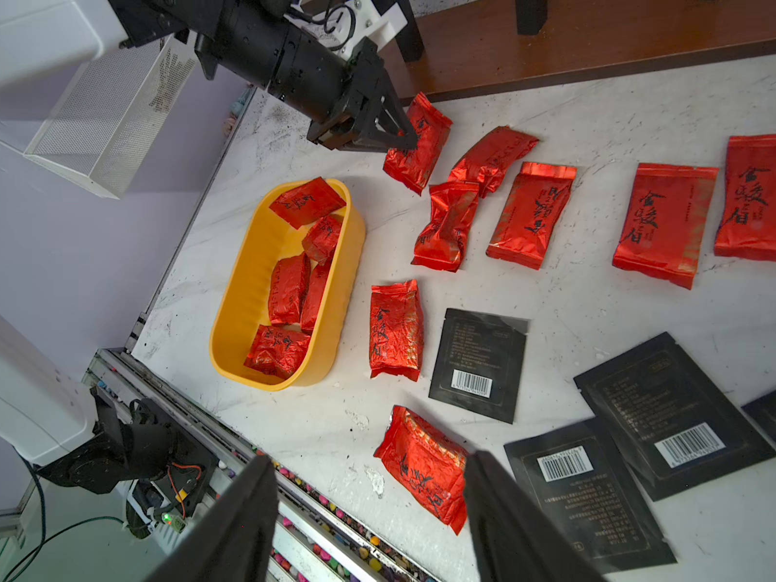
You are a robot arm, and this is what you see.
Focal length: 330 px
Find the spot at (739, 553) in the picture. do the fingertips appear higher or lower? In the picture, the fingertips appear higher than the spot at (739, 553).
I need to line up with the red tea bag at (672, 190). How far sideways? 26.1 cm to the right.
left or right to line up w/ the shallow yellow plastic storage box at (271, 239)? Hmm, left.
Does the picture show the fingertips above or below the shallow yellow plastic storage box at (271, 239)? In the picture, the fingertips are below the shallow yellow plastic storage box at (271, 239).
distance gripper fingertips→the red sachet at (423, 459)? About 21.8 cm straight-line.
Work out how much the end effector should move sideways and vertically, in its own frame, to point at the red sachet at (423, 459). To line the gripper up with the red sachet at (423, 459) in its own frame, it should move 4.8 cm to the right and 16.8 cm down.
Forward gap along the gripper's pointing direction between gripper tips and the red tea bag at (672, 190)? 22.4 cm or so.
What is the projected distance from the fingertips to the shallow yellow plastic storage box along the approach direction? Still 39.1 cm.
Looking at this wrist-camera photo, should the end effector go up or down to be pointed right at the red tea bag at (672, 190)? Shift up, then it points at the red tea bag at (672, 190).
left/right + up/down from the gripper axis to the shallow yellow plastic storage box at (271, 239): To line the gripper up with the shallow yellow plastic storage box at (271, 239) in its own frame, it should move 14.3 cm to the left and 7.0 cm down.
